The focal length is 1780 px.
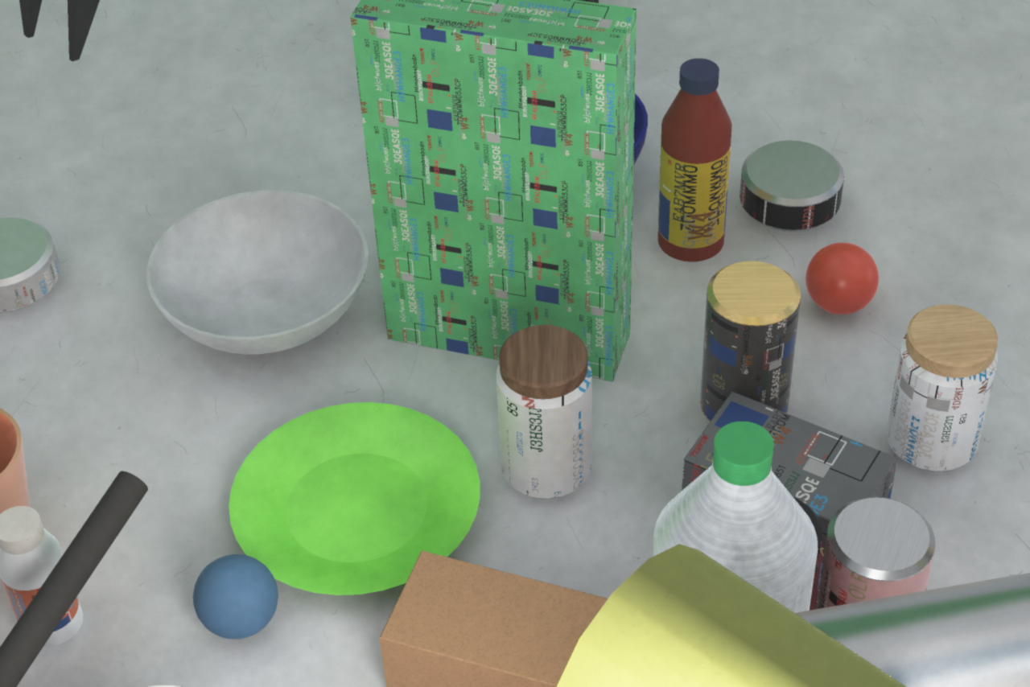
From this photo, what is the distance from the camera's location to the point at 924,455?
127.6 centimetres

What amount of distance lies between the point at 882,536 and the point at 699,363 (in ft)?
1.020

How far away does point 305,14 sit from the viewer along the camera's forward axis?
5.669 ft

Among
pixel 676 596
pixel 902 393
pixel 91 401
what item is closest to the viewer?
pixel 676 596

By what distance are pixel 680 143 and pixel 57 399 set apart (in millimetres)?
520

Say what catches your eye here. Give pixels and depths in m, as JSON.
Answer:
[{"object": "can", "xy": [791, 185], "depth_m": 1.470}, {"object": "bowl", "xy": [258, 270], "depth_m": 1.460}]

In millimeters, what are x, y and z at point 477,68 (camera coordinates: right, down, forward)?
(-25, -184, 1190)

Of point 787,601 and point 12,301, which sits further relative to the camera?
point 12,301

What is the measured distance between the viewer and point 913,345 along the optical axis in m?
1.227

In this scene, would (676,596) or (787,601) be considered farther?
(787,601)

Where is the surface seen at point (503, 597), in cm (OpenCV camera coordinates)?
(-0.8, 16.3, 114.5)

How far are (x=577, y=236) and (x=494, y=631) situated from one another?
0.302 meters

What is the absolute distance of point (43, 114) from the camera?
1.628 meters

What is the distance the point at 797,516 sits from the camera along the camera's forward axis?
93.7 cm

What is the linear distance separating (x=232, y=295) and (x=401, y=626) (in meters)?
0.411

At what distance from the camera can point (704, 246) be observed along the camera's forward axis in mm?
1449

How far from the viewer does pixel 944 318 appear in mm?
1243

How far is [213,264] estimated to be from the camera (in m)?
1.452
